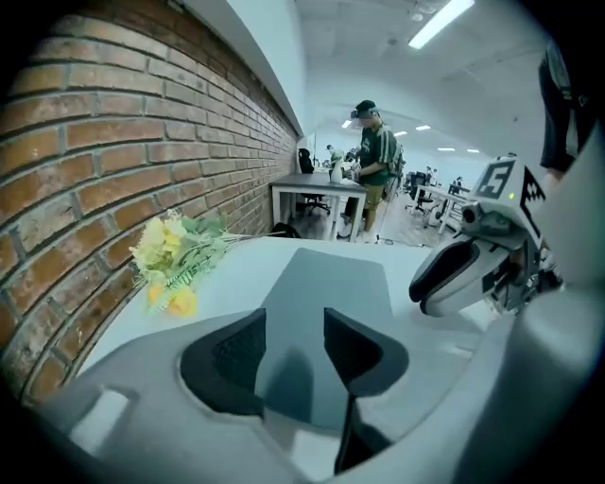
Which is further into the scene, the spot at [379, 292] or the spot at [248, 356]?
The spot at [379, 292] is deeper.
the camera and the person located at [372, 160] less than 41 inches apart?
no
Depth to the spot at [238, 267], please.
8.6 inches.
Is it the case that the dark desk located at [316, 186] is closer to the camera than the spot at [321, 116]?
yes
